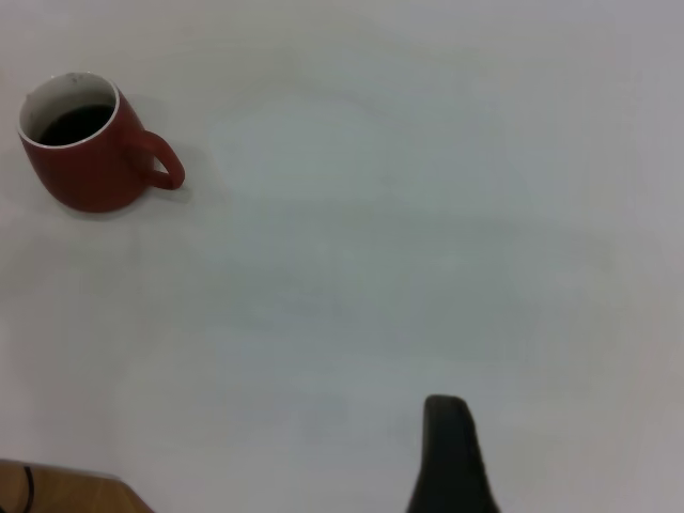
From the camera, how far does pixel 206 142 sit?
24.37 inches

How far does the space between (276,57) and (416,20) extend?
159mm

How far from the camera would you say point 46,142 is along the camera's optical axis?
540 millimetres

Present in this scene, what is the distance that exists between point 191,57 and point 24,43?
0.582 feet

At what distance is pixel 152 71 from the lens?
0.665 m

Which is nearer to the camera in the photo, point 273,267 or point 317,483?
point 317,483

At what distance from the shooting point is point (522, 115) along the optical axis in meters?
0.638

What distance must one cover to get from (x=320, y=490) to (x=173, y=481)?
0.103 metres

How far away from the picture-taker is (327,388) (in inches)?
19.56

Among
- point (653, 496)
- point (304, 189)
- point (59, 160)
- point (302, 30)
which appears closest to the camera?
point (653, 496)

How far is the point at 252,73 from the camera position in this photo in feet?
2.183

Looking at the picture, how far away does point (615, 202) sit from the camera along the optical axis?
0.586m

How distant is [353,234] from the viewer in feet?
1.862

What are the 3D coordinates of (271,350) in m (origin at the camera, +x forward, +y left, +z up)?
(0.513, 0.051, -0.070)

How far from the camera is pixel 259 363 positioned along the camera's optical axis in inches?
19.94

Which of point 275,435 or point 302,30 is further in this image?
point 302,30

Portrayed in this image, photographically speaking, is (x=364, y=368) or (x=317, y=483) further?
(x=364, y=368)

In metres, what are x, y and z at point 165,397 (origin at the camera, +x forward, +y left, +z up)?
(0.493, 0.129, -0.102)

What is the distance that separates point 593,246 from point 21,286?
48.1cm

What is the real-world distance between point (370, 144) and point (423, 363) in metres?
0.224

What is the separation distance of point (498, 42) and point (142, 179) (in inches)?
15.49

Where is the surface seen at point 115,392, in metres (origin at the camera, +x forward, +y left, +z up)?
(0.495, 0.166, -0.099)

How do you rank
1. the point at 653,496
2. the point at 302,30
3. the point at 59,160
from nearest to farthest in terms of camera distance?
the point at 653,496 < the point at 59,160 < the point at 302,30
